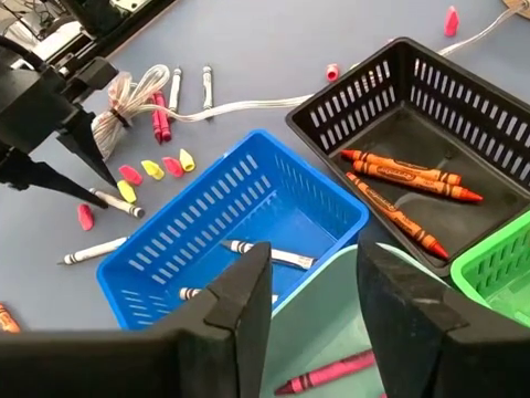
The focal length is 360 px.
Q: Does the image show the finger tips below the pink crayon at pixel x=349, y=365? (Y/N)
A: N.
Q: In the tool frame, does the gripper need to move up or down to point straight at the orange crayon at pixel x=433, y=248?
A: Go down.
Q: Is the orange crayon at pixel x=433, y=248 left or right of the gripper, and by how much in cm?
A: About 8.5 centimeters to the right.
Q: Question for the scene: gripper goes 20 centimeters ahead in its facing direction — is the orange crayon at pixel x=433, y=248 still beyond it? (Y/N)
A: N
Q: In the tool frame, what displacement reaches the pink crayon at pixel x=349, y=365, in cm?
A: The gripper should go 2.8 centimeters to the right, 10.8 centimeters down and 6.5 centimeters forward.
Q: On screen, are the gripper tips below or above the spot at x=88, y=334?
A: In the shot, the gripper tips are above the spot at x=88, y=334.
